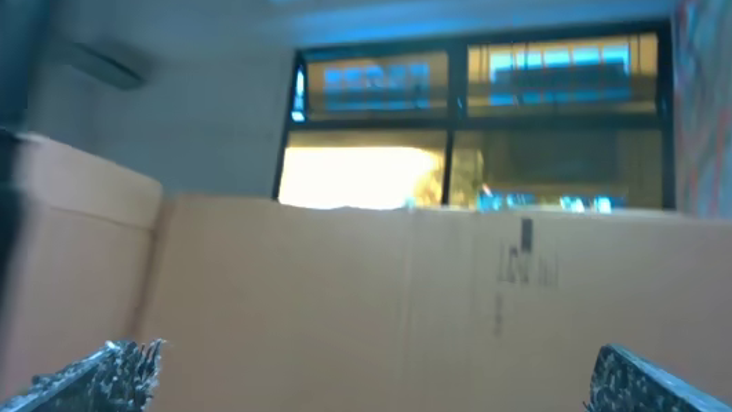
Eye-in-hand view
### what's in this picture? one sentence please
a blurry, low-angle view of brown cardboard walls with a dark-framed window above them and two gripper fingertips at the bottom corners.

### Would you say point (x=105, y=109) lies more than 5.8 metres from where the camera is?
no

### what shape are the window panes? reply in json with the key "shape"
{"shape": "rectangular"}

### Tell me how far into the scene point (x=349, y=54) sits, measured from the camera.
approximately 3.44 metres

